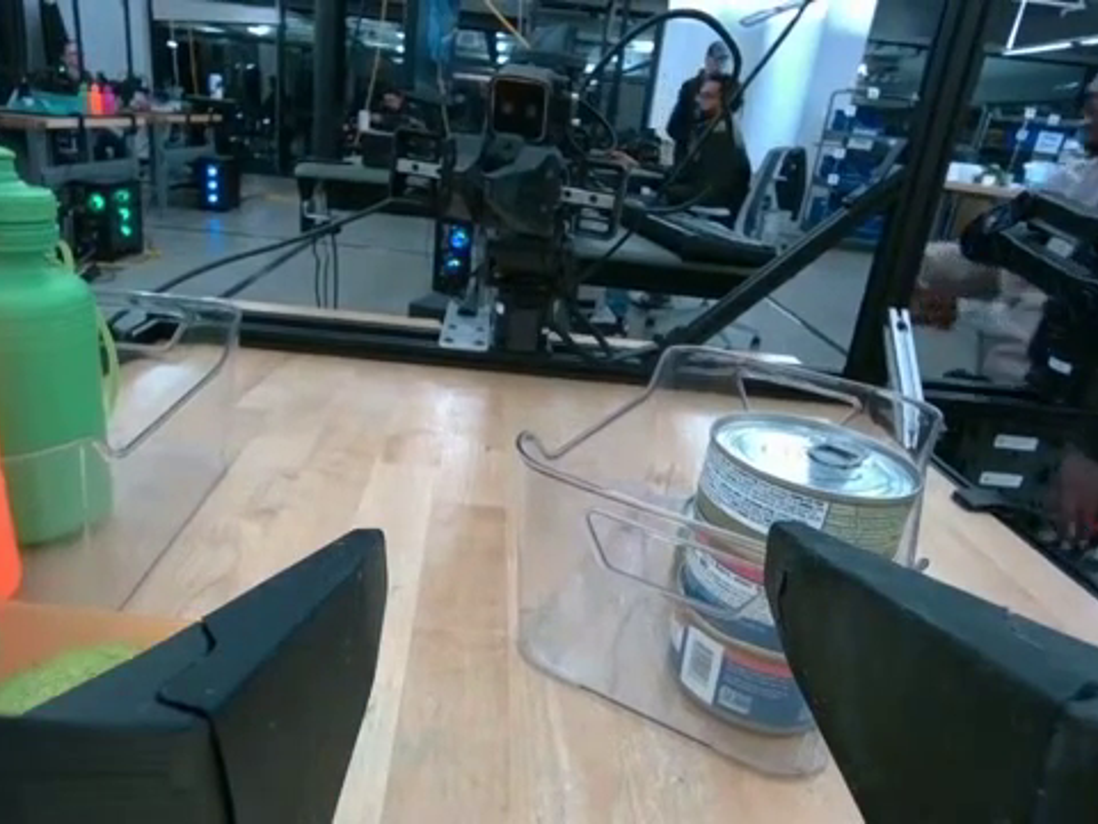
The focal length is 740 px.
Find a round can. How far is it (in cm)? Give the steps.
Position in the image: (797, 468)
Opposite edges: (706, 464), (918, 498)
Span in the image = √((918 − 706)² + (498 − 464)²) = 215 px
Actual span ≈ 8.2 cm
Distance from the camera = focal length × actual span / span in the image = 740 × 8.2 / 215 = 28.2 cm
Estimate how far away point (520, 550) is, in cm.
44.1
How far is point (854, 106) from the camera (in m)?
3.567
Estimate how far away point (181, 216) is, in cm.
485.7
